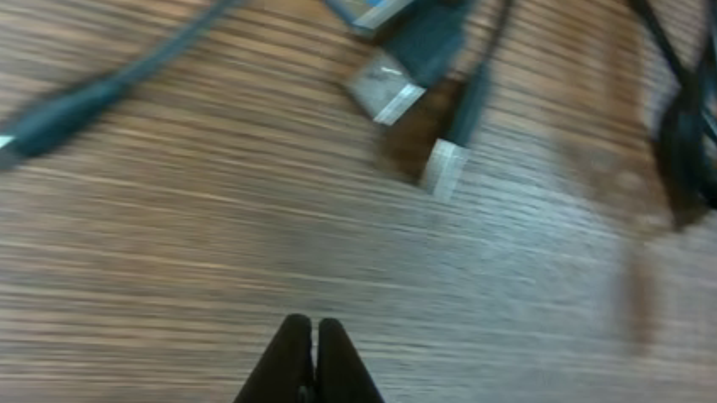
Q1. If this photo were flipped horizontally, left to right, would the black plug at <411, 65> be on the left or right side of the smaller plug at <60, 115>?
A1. left

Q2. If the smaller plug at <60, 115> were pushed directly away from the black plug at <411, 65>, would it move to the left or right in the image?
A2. left

